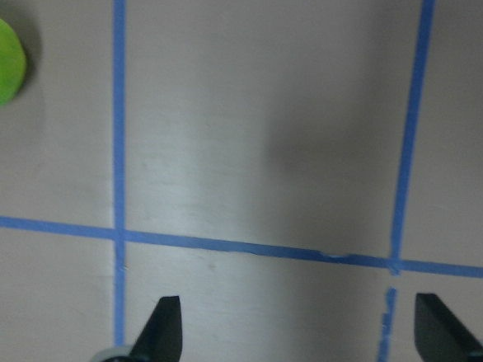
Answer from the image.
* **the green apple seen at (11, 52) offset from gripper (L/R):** Left: 21 cm.
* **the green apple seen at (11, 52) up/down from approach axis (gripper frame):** Up: 13 cm.
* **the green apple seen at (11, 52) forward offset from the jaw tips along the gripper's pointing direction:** 14 cm.
